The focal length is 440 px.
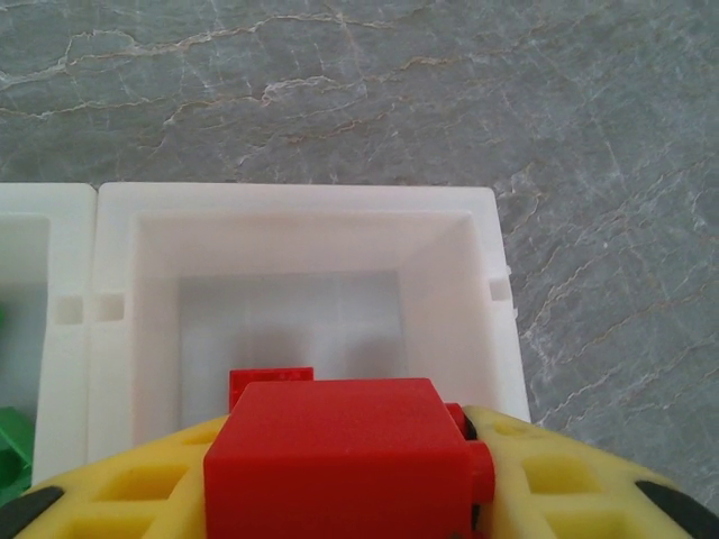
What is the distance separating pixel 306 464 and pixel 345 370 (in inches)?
5.34

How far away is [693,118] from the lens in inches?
11.36

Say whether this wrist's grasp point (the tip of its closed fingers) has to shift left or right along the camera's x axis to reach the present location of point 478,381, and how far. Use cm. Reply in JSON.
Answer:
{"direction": "right", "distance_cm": 3.9}

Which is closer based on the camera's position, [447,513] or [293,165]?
[447,513]

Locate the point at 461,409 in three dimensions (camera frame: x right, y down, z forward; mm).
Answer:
(21, 28, 88)

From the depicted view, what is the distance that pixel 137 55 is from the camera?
214mm

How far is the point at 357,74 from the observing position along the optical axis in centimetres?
23.9

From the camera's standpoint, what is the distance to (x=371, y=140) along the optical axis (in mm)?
231

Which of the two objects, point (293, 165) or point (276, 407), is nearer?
point (276, 407)

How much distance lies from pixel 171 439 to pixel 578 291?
0.222m

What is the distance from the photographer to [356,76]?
239mm

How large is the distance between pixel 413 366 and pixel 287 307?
0.063 metres

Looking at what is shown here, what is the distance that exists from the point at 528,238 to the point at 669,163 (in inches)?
4.73

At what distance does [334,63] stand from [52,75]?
0.136 m

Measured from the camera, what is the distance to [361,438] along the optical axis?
0.067 metres

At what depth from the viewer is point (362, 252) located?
18.0 centimetres

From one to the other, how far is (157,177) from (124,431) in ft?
0.431

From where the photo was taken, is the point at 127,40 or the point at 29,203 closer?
the point at 29,203

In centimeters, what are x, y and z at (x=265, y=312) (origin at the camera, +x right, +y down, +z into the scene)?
(-3.9, 1.8, 19.4)

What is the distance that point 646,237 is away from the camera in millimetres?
256

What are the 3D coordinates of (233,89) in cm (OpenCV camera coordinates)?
(-6.1, -9.1, 22.1)

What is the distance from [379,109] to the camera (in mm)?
237

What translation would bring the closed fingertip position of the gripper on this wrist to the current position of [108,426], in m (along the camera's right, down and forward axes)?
(-0.060, 0.003, 0.012)

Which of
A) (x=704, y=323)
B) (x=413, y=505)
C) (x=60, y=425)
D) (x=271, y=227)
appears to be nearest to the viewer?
(x=413, y=505)

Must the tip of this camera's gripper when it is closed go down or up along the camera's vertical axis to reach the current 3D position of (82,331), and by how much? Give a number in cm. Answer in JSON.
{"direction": "up", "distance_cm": 1.9}

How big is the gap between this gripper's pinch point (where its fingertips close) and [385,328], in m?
0.113

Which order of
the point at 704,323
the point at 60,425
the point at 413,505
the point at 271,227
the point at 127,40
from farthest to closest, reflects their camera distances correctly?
the point at 704,323 > the point at 127,40 > the point at 271,227 > the point at 60,425 > the point at 413,505
